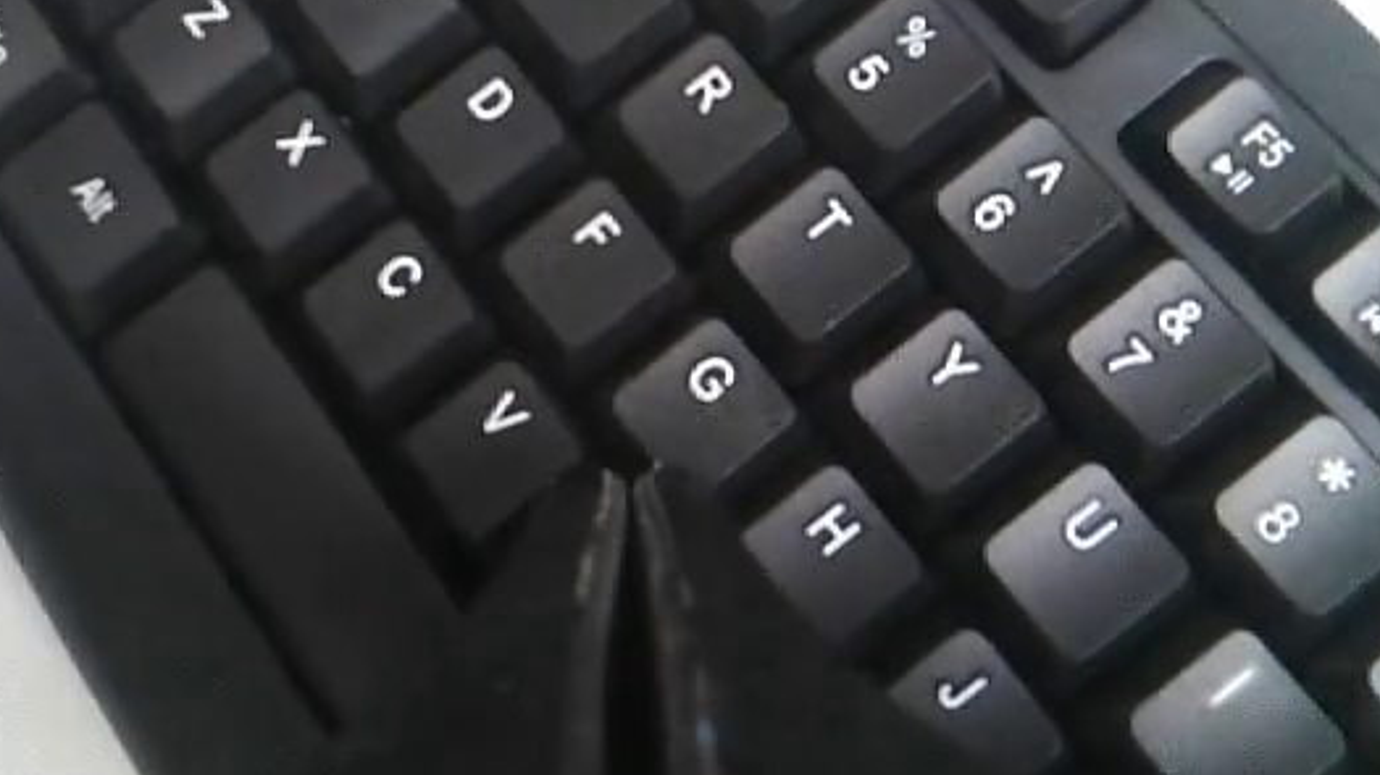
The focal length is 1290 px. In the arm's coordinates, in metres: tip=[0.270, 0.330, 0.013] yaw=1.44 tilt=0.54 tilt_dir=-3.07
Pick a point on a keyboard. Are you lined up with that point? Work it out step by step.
Keyboard: pixel (358, 111)
Going straight down, the gripper lands at: (631, 625)
Error right in the image: about -0.031 m
Error up in the image: about 0.053 m
Image right, in the arm's axes = (cos(yaw), sin(yaw)) = (cos(1.44), sin(1.44)) = (0.130, 0.991)
Image up, in the arm's axes = (-sin(yaw), cos(yaw)) = (-0.991, 0.130)
Move = error right * image right + error up * image up = -0.031 * (0.130, 0.991) + 0.053 * (-0.991, 0.130) = (-0.057, -0.024) m
New position = tip + move = (0.270, 0.330) + (-0.057, -0.024) = (0.213, 0.306) m
Distance to move = sqrt((-0.057)^2 + (-0.024)^2) = 0.062 m
Lined up (within 0.02 m)? 0.062 >= 0.02, so no
